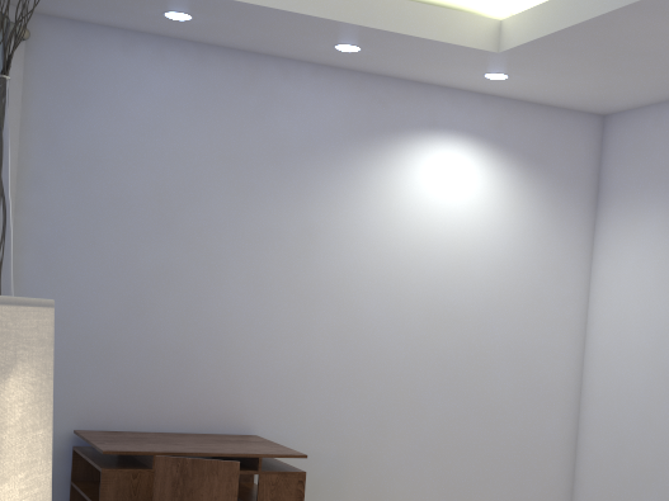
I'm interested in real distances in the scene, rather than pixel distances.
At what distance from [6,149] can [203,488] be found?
3.22 metres

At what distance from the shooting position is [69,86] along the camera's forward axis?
539cm

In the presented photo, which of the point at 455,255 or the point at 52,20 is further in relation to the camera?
the point at 455,255

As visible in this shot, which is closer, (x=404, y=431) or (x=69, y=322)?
(x=69, y=322)

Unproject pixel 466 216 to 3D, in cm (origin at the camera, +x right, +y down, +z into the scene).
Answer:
(72, -18, 615)

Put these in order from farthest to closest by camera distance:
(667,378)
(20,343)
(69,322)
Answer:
(667,378), (69,322), (20,343)

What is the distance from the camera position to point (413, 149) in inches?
238

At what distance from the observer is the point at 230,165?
223 inches

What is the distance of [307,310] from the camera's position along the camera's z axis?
228 inches

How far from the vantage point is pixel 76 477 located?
5297 mm

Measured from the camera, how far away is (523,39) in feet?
16.7

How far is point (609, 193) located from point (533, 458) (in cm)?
157

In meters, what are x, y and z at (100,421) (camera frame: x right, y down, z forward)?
(-1.12, 0.82, 5.39)

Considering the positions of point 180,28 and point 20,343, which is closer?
point 20,343

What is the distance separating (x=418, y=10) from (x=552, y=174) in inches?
63.7

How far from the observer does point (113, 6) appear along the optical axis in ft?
16.8

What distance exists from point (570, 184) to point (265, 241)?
185cm

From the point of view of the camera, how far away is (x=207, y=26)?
530 centimetres

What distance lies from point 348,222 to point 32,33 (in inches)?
69.2

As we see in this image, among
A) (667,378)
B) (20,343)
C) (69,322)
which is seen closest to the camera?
(20,343)

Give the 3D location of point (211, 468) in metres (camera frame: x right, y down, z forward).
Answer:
(-0.50, 0.88, 4.49)

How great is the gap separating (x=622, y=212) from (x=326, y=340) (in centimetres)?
182

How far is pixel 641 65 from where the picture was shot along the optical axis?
5278 mm
